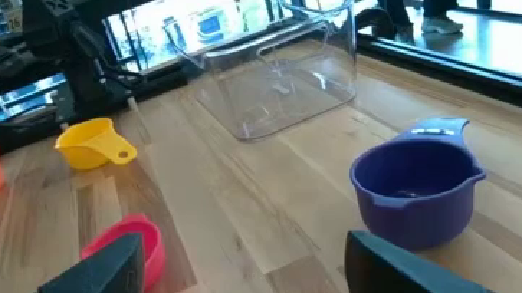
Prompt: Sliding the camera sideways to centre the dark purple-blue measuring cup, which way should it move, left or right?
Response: right

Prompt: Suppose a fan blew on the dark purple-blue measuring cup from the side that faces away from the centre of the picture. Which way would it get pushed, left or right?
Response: left

